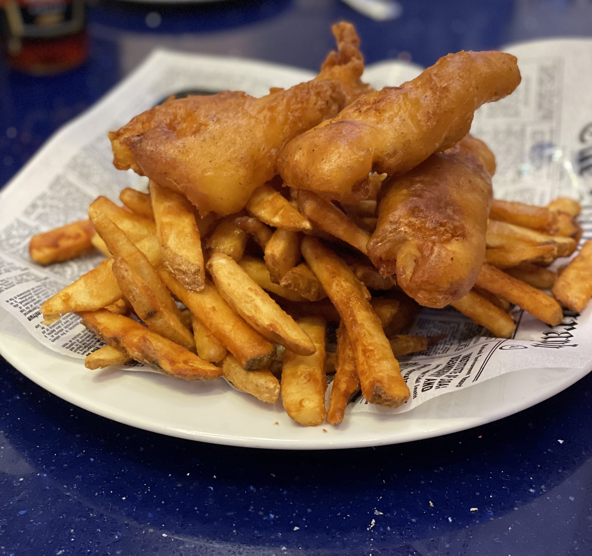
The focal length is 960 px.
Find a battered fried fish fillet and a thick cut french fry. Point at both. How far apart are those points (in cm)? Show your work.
Battered fried fish fillet: pixel (235, 133), depth: about 42.2 cm
Thick cut french fry: pixel (359, 327), depth: about 40.2 cm
Gap in the image plane: about 10.0 cm
Depth gap = 42.2 - 40.2 = 2.0 cm
Distance = sqrt(gap in the image plane^2 + depth gap^2) = sqrt(10.0^2 + 2.0^2) = 10.2 cm
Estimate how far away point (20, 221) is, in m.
0.547
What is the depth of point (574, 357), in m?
0.402
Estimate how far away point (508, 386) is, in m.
0.398
